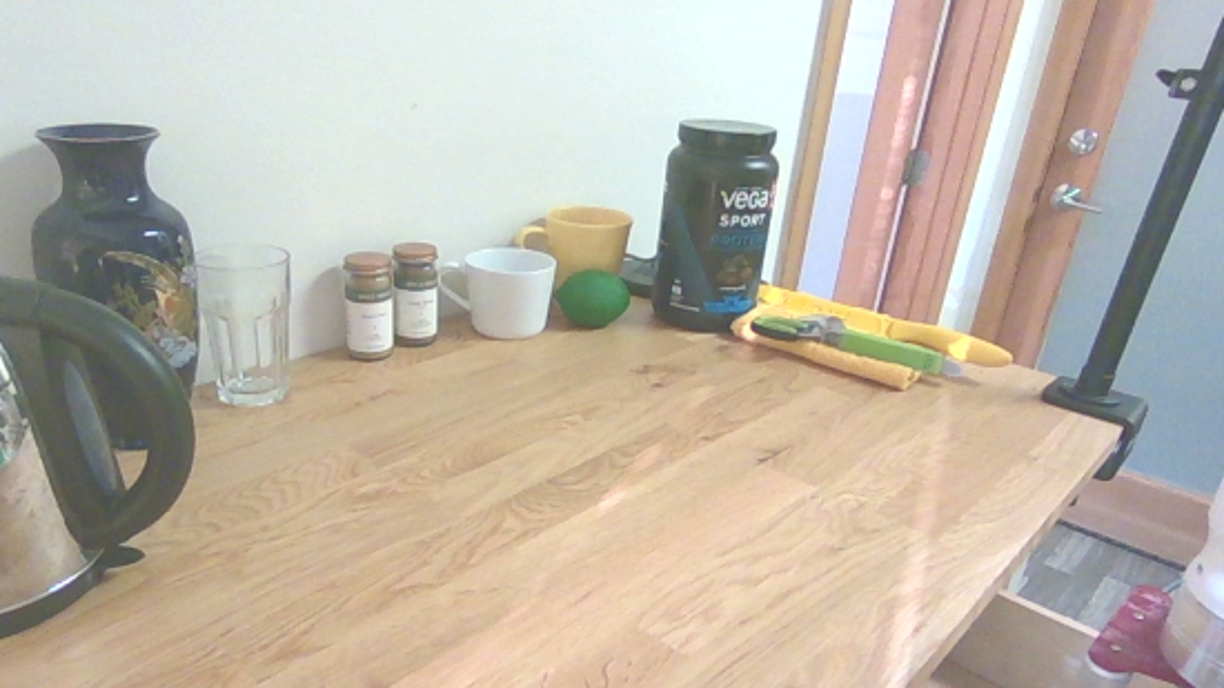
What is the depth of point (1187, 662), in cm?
47.9
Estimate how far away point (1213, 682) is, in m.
0.47
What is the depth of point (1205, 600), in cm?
46.8
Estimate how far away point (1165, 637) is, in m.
0.50
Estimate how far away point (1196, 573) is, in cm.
48.1
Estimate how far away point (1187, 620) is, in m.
0.48
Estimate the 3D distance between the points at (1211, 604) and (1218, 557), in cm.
2.5
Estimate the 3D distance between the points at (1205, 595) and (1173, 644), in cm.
3.9
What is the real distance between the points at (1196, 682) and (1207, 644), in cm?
2.5
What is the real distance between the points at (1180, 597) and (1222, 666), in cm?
4.1
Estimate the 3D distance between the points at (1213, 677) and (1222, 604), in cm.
4.2
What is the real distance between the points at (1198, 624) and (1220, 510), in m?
0.07
